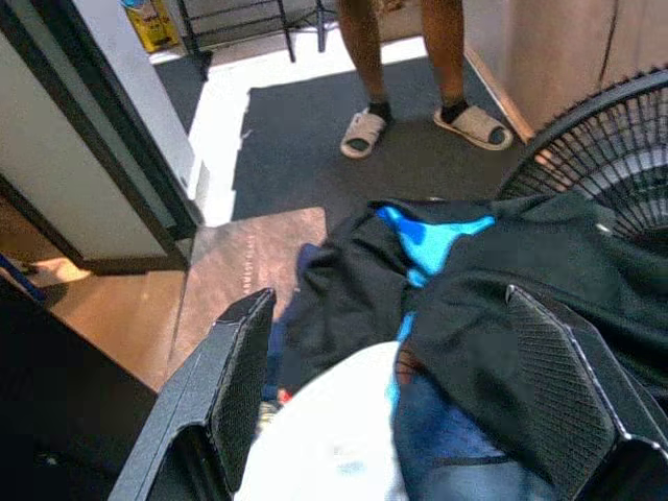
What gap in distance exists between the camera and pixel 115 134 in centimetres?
92.3

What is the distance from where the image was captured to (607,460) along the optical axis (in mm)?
70

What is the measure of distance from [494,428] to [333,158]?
113.0 centimetres

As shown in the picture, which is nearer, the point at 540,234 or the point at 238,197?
the point at 540,234

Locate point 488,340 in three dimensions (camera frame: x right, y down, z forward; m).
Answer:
(0.061, 0.038, 0.175)

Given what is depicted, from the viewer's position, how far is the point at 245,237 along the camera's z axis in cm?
109.5

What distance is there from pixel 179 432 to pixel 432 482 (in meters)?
0.12

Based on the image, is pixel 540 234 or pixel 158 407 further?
pixel 540 234

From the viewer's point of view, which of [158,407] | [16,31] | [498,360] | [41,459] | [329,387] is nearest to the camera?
[158,407]

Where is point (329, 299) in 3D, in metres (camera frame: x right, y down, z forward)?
(-0.007, 0.031, 0.266)

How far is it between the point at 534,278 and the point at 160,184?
3.290ft

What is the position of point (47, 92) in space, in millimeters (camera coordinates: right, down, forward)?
(-542, -289, 781)

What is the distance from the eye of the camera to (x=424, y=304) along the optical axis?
0.687 ft

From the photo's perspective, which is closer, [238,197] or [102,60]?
[102,60]

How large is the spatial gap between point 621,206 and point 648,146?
0.06m

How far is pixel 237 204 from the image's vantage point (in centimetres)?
119.3

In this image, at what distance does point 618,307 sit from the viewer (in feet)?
0.69

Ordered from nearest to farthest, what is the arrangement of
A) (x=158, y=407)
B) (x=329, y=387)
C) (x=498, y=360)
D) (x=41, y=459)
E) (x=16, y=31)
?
(x=158, y=407) → (x=498, y=360) → (x=329, y=387) → (x=41, y=459) → (x=16, y=31)

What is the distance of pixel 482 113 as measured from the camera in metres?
1.16

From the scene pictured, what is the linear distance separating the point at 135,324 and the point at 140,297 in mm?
82

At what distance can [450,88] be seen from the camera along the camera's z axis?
114.5 cm

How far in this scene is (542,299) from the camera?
0.10 metres

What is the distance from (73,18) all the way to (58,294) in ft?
2.28
